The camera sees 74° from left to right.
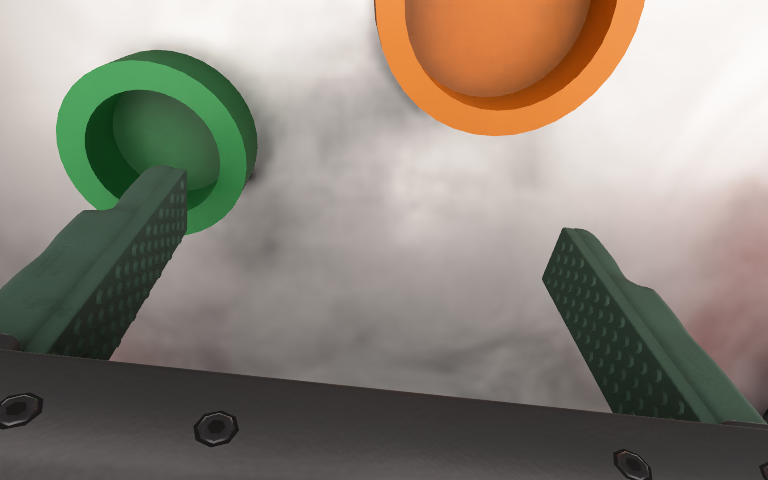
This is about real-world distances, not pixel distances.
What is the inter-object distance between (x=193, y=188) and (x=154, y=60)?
0.050 m

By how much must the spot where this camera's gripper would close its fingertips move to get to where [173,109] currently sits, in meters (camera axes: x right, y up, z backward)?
(-0.068, 0.040, -0.016)

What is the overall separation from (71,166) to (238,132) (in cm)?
5.3

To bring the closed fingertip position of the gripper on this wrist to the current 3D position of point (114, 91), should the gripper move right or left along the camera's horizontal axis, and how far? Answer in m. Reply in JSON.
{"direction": "left", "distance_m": 0.076}

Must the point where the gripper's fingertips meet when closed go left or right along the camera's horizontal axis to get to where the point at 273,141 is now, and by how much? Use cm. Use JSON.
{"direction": "left", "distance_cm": 3.6}

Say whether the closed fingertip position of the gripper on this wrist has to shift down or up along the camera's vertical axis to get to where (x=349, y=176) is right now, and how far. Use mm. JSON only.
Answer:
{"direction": "up", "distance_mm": 19}

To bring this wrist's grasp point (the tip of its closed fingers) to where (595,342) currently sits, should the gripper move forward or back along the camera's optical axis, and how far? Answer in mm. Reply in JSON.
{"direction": "back", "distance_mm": 25}

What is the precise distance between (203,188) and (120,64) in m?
0.050

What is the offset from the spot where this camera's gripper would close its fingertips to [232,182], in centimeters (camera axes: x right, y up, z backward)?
(-4.6, 1.5, -0.8)

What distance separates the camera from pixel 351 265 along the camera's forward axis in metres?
0.201

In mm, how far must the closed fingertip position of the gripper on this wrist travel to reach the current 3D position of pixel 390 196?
37

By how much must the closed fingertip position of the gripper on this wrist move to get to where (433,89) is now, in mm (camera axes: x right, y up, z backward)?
(17, 41, 1)

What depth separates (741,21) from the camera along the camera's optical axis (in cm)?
16.4

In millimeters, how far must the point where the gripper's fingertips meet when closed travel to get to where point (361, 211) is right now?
39

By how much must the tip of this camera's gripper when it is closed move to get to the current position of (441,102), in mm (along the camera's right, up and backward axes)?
(19, 38, -1)

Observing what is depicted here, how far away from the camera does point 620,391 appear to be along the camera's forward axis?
4.56 inches

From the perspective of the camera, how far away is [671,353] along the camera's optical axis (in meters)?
0.107

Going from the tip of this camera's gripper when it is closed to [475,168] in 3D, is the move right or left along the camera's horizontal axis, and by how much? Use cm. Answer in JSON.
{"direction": "right", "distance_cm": 3.5}

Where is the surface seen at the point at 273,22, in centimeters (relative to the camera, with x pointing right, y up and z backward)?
(-3.4, 6.8, -15.8)

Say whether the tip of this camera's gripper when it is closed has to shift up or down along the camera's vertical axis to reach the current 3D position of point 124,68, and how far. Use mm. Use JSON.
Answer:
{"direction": "up", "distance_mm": 45}
